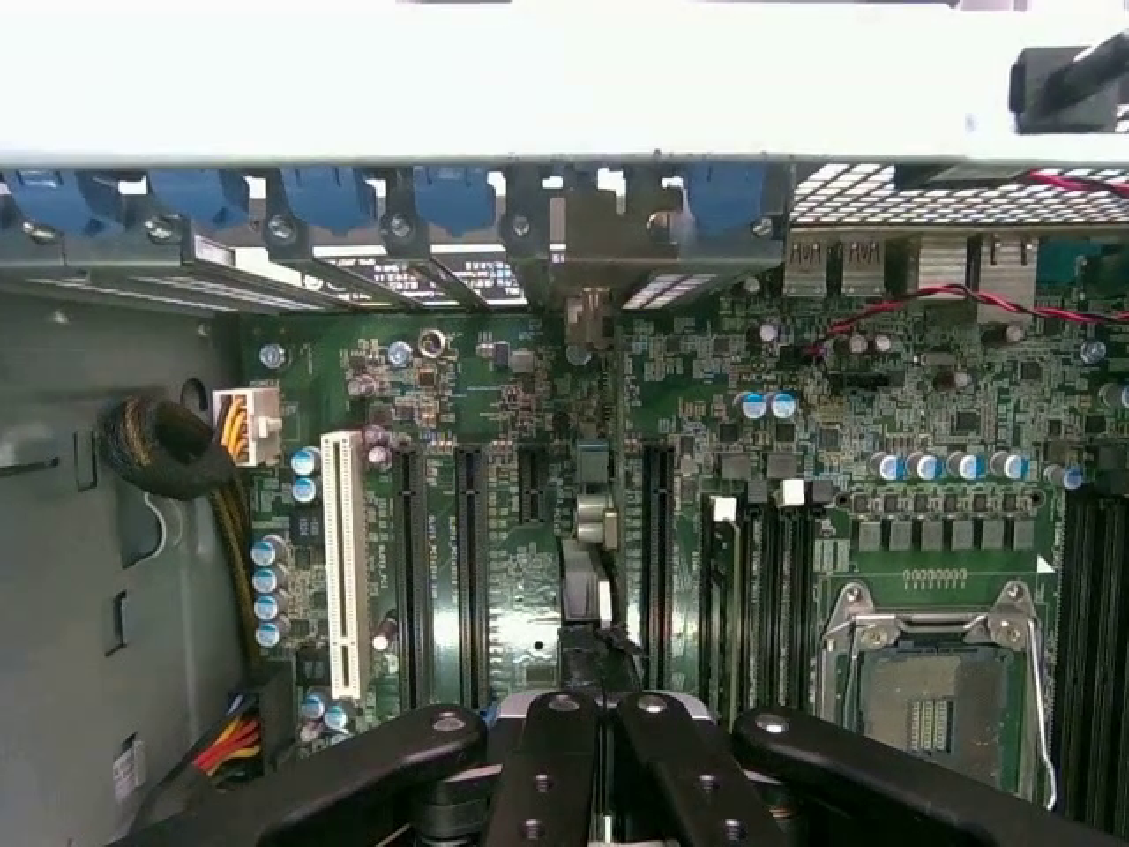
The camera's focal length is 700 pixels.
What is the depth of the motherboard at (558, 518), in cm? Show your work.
Actual span: about 27.6 cm
Endpoints: (252, 500), (1066, 550)
Span in the image = sqrt((1066 - 252)^2 + (550 - 500)^2) = 816 px
Depth = focal length * actual span / span in the image = 700 * 27.6 / 816 = 23.7 cm
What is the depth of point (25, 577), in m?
0.146
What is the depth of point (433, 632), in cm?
23.5
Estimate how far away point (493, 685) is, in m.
0.237
